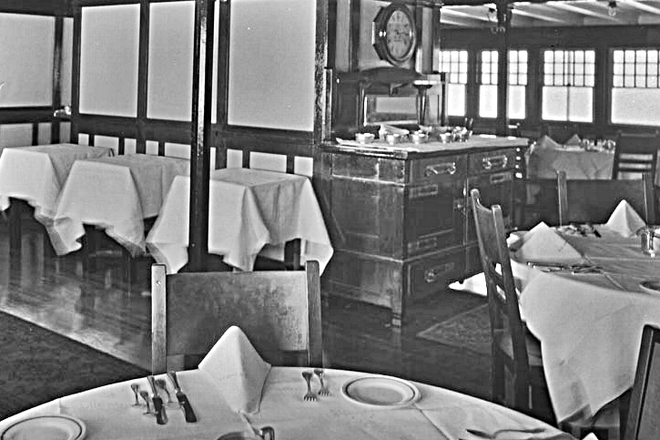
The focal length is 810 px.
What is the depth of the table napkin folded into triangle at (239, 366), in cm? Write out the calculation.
Edge pixels: (210, 349), (259, 408)
Real size across the view ≈ 15.4 cm
Apparent size = √((259 − 210)² + (408 − 349)²) = 77 px
Distance from the camera = focal length × real size / apparent size = 810 × 15.4 / 77 = 162.0 cm
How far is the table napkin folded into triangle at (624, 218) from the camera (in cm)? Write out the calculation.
Edge pixels: (616, 206), (645, 226)
Real size across the view ≈ 15.3 cm
Apparent size = √((645 − 616)² + (226 − 206)²) = 35 px
Distance from the camera = focal length × real size / apparent size = 810 × 15.3 / 35 = 354.1 cm
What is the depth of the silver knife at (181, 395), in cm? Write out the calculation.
Edge pixels: (170, 371), (193, 423)
Real size across the view ≈ 10.6 cm
Apparent size = √((193 − 170)² + (423 − 371)²) = 57 px
Distance from the camera = focal length × real size / apparent size = 810 × 10.6 / 57 = 150.6 cm
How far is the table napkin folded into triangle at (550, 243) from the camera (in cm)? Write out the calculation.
Edge pixels: (517, 253), (581, 255)
Real size across the view ≈ 23.3 cm
Apparent size = √((581 − 517)² + (255 − 253)²) = 64 px
Distance from the camera = focal length × real size / apparent size = 810 × 23.3 / 64 = 294.9 cm
